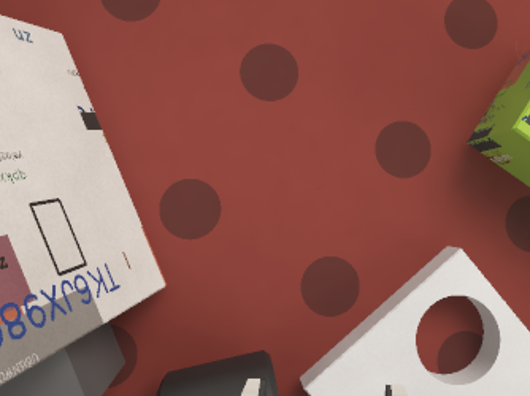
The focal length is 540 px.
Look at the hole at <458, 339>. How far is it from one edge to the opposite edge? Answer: around 0.029 m
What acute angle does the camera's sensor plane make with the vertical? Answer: around 86 degrees
